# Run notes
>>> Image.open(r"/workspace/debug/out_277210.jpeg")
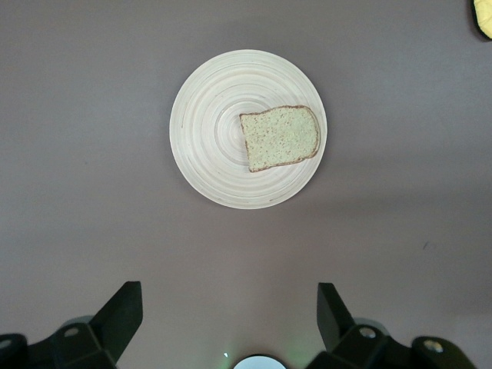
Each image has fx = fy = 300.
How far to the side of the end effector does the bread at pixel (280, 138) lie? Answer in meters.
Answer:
0.072 metres right
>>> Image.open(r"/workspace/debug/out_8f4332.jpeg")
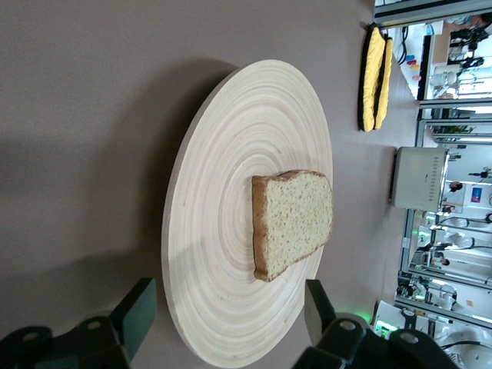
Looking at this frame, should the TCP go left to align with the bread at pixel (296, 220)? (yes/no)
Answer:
No
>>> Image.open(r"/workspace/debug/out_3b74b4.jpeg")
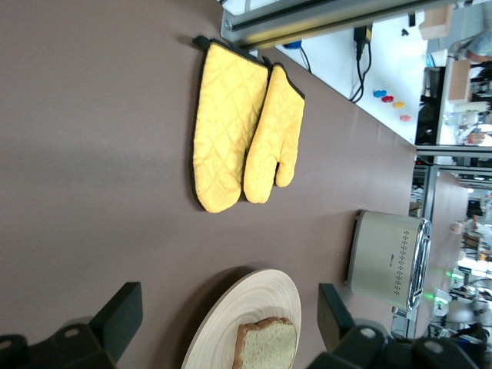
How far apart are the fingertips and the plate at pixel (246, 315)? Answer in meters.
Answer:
~0.374 metres
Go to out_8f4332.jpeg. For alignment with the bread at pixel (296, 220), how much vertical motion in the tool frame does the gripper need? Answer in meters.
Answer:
0.006 metres up
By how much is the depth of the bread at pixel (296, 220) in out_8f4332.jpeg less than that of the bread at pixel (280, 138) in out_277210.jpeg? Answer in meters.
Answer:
0.211 metres
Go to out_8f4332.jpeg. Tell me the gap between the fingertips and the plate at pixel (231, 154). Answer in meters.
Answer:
~0.146 metres
